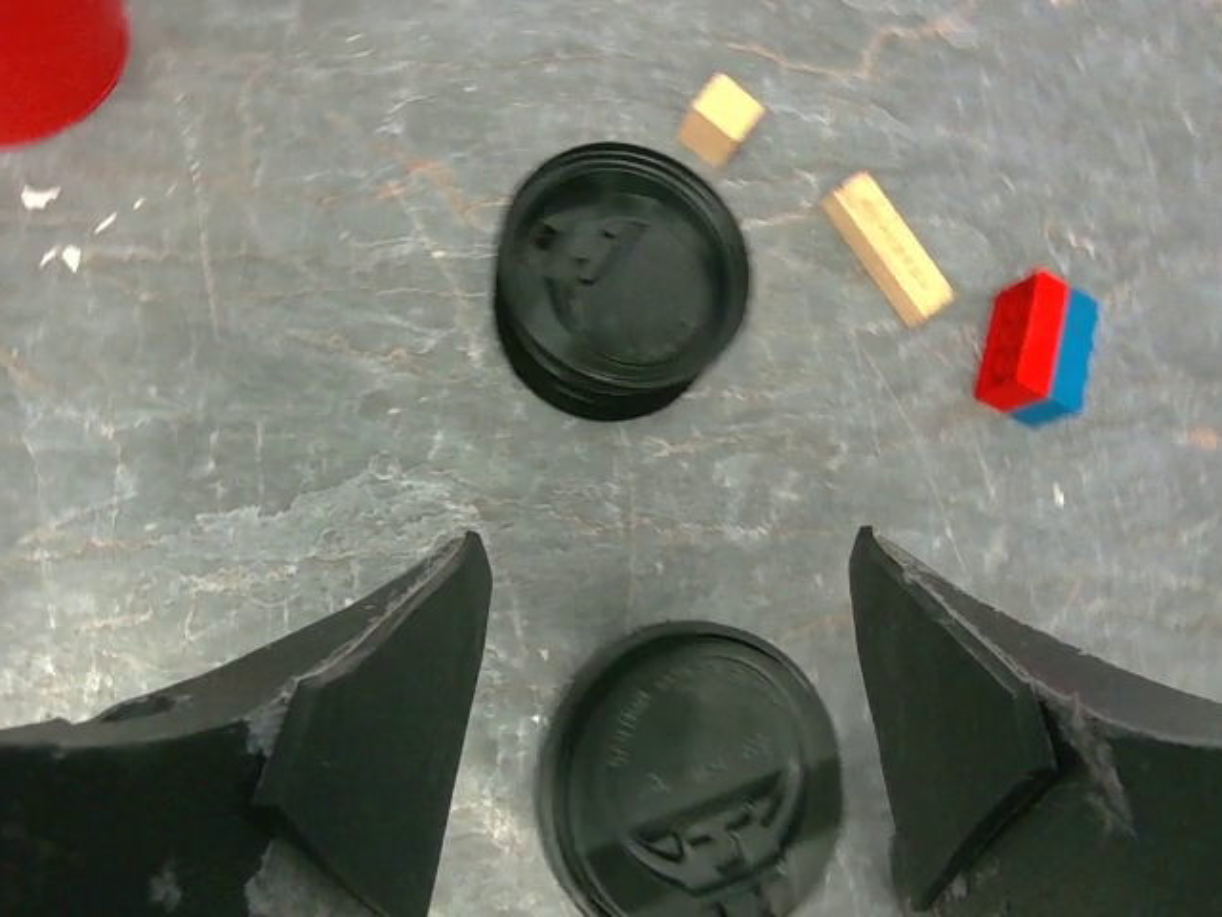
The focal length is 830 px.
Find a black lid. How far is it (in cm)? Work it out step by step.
Location: (690, 801)
Edge pixels: (541, 769), (839, 769)
Size in pixels = 839 − 541 = 298 px
Real size ≈ 8.3 cm
Depth = focal length × real size / size in pixels = 830 × 8.3 / 298 = 23.1 cm
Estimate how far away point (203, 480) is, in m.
0.291
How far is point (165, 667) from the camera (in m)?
0.275
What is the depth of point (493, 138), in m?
0.355
